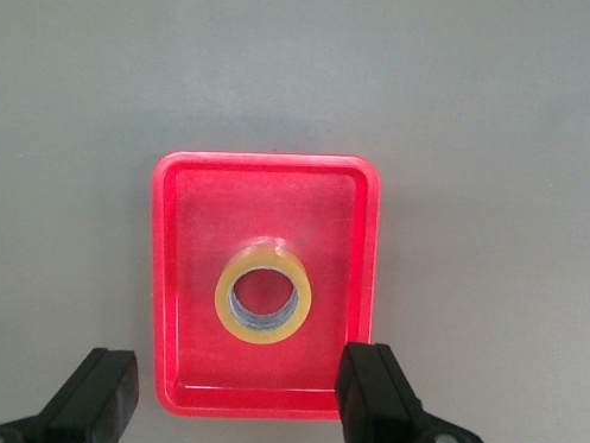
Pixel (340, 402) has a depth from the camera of 19.7 centimetres.
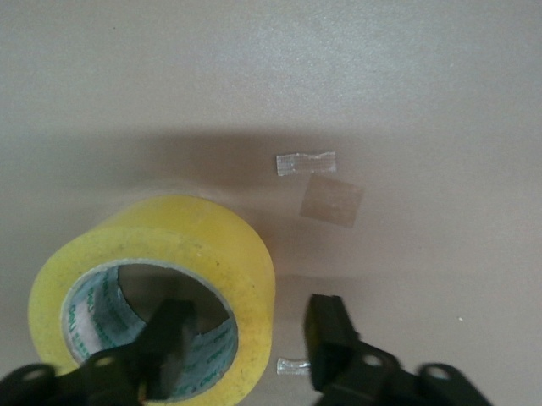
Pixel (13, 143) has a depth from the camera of 17.2 centimetres.
